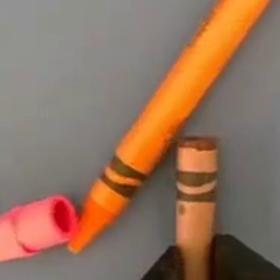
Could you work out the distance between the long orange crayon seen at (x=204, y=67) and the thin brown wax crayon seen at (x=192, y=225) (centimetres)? Approx. 3.3 centimetres.
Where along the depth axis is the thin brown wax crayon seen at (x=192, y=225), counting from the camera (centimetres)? Approx. 10.0 centimetres.
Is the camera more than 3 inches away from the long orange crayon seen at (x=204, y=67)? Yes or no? Yes.
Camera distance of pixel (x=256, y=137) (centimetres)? Approx. 10.8 centimetres.
